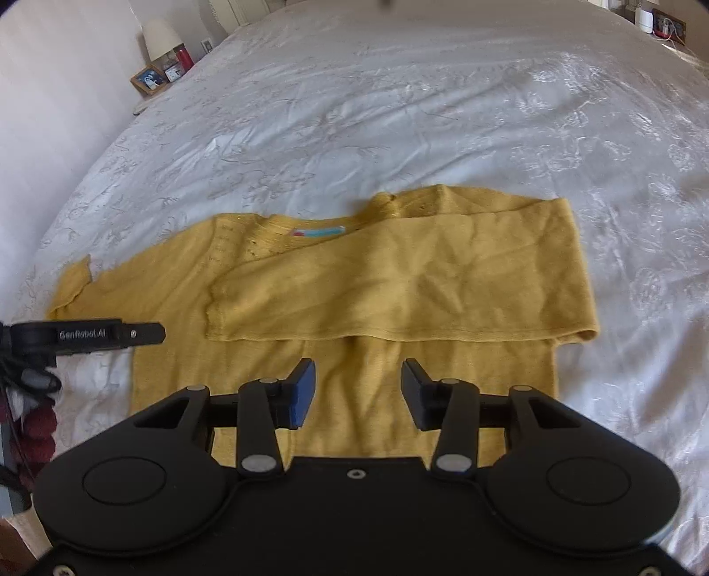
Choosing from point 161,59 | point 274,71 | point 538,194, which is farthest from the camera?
point 161,59

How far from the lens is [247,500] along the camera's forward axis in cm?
4.6

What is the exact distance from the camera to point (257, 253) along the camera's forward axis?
32.5cm

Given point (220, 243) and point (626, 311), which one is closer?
point (626, 311)

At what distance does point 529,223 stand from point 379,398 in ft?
0.648

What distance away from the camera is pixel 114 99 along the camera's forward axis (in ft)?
3.555

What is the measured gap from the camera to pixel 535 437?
0.061 metres

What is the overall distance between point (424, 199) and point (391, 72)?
0.378m

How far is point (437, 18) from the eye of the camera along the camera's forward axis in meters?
0.665

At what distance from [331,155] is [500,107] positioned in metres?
0.249

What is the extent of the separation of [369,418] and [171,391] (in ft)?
0.628

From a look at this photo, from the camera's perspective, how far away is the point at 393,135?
38.0 cm

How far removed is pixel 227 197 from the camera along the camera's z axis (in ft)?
1.291

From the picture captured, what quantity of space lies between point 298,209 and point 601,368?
1.078ft

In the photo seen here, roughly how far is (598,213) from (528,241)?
0.316 feet

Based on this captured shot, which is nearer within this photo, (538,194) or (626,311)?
(626,311)

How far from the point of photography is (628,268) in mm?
222

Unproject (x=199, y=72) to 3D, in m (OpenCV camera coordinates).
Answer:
(-0.523, -0.722, 0.809)

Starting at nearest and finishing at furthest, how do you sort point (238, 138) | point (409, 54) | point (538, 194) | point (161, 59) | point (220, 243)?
point (538, 194)
point (220, 243)
point (238, 138)
point (409, 54)
point (161, 59)

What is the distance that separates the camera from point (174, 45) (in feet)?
3.491

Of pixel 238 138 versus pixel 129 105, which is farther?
pixel 129 105

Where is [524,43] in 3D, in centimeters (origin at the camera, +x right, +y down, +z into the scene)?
(36.5, -55.1, 50.5)

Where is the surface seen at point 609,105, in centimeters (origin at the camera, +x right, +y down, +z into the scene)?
(39.0, -29.2, 34.0)
